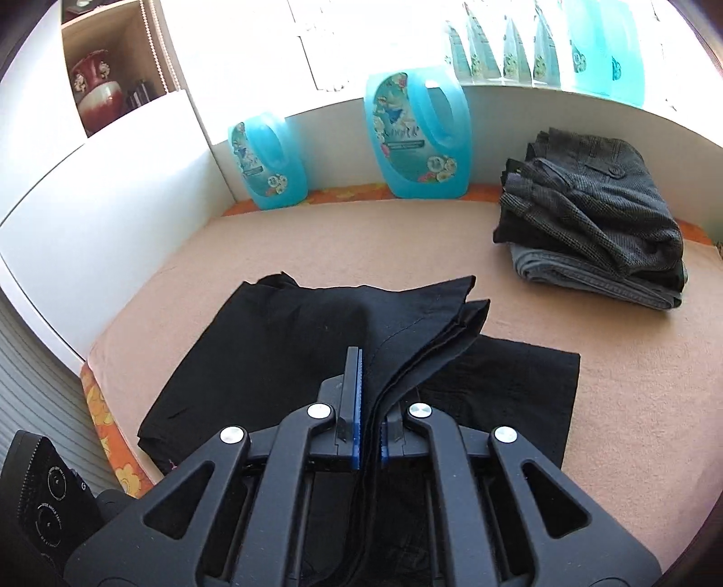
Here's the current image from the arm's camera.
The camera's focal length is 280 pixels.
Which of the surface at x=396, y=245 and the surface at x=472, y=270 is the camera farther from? the surface at x=396, y=245
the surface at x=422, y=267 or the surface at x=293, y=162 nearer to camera the surface at x=422, y=267
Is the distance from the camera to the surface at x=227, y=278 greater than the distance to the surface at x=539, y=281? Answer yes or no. yes
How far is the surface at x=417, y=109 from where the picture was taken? ~34.2 centimetres
